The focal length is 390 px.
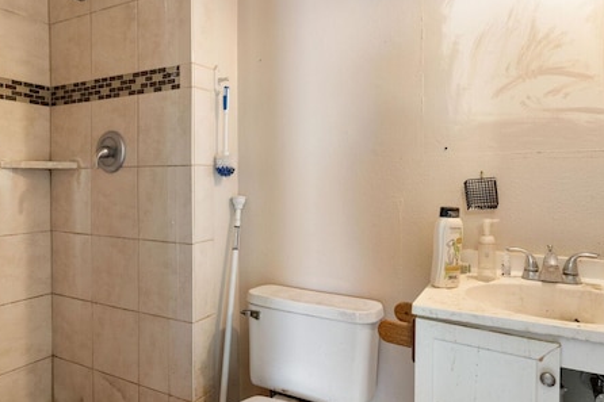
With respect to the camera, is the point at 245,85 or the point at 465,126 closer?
the point at 465,126

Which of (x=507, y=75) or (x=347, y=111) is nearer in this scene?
(x=507, y=75)

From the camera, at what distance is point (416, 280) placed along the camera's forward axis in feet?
4.42

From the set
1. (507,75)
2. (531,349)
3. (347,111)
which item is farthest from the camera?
(347,111)

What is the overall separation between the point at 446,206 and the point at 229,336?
94cm

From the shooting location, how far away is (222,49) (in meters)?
1.56

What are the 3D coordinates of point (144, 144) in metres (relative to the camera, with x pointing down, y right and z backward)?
(-0.22, -0.61, -1.51)

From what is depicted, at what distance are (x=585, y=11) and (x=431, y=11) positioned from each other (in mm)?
434

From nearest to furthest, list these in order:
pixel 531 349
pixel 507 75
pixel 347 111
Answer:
1. pixel 531 349
2. pixel 507 75
3. pixel 347 111

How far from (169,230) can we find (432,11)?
1200mm

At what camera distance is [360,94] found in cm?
141

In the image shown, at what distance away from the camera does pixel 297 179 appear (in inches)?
60.2

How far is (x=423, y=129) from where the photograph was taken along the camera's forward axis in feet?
4.35

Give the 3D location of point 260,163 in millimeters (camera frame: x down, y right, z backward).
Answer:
(-155, -169, -1601)

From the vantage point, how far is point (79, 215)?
1.69 metres

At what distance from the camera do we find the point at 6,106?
5.30ft

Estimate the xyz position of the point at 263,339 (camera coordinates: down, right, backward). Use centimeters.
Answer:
(49, -14, -140)

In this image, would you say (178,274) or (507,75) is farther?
(178,274)

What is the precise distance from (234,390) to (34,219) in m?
1.14

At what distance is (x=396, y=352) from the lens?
4.53 feet

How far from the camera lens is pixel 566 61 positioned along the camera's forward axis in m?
1.13

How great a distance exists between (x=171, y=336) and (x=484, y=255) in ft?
3.71

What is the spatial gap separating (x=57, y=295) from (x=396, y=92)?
170 cm
